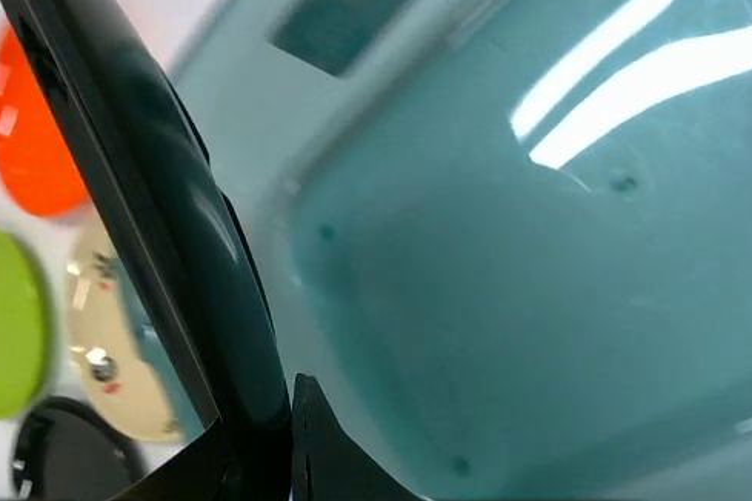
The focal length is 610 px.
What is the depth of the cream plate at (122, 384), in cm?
41.9
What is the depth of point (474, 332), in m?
0.26
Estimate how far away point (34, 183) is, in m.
0.42
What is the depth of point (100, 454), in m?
0.40
